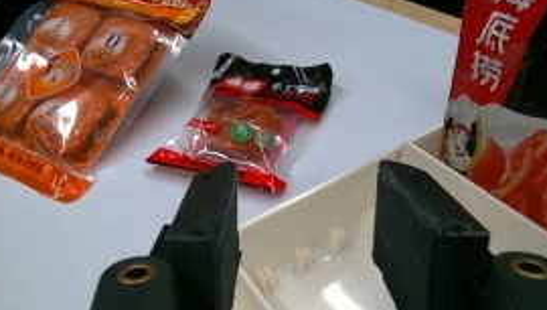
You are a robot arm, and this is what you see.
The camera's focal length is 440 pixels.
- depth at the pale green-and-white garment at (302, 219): Not in frame
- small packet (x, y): (248, 126)
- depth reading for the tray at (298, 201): 9.1 in
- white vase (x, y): Not in frame
